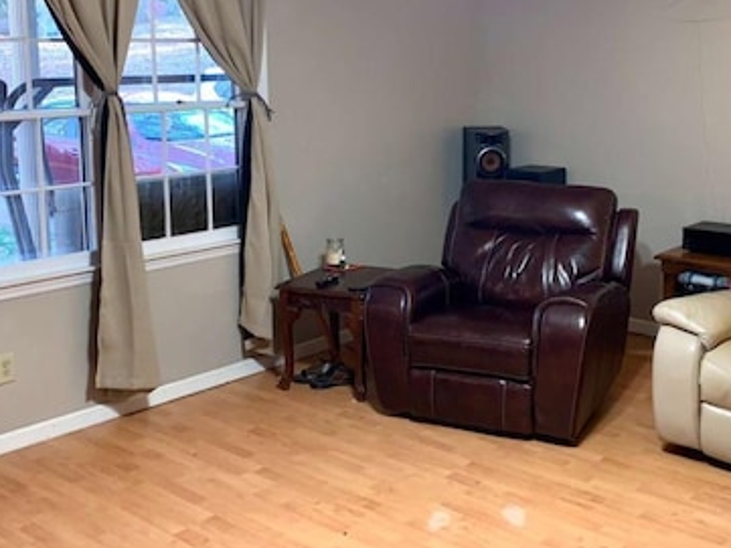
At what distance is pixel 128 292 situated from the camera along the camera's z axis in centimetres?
411

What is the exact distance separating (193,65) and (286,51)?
463 mm

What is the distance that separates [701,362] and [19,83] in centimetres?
282

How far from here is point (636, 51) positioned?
4.90m

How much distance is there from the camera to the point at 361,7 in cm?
491

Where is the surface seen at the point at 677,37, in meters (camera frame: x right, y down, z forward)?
(1.61, -1.22, 4.73)

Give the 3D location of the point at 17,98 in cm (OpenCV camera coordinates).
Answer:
(-135, -69, 387)

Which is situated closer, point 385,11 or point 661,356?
point 661,356

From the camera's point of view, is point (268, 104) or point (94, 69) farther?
point (268, 104)

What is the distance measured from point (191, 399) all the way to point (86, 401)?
0.48 meters

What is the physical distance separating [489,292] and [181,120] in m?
1.60

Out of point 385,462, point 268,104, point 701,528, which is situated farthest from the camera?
point 268,104

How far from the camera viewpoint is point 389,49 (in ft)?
16.7

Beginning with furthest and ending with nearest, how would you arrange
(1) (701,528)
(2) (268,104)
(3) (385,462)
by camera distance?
1. (2) (268,104)
2. (3) (385,462)
3. (1) (701,528)

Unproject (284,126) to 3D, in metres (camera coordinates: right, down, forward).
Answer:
(-0.39, -0.72, 4.68)

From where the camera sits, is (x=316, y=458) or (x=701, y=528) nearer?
(x=701, y=528)

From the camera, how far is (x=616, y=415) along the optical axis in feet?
13.3

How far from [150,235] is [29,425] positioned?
92 centimetres

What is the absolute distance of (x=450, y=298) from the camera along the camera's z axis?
4303 mm

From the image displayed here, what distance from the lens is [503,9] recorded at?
17.9 feet

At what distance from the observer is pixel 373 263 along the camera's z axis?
5270mm

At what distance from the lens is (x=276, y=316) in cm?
469

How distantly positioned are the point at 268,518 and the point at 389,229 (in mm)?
2333
